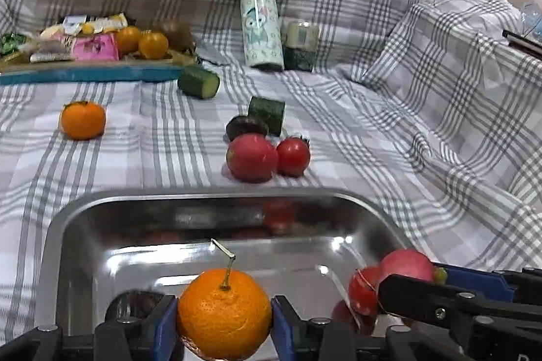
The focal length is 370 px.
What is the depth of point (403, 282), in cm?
15.4
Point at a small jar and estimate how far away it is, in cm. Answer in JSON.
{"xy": [301, 45], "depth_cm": 57.0}
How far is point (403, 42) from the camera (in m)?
0.549
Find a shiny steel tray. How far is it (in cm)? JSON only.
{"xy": [175, 206], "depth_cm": 25.2}
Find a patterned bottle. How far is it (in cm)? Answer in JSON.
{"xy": [262, 27], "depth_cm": 54.1}
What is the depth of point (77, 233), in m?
0.220
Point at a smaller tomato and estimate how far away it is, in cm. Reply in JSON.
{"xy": [293, 156], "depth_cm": 30.8}
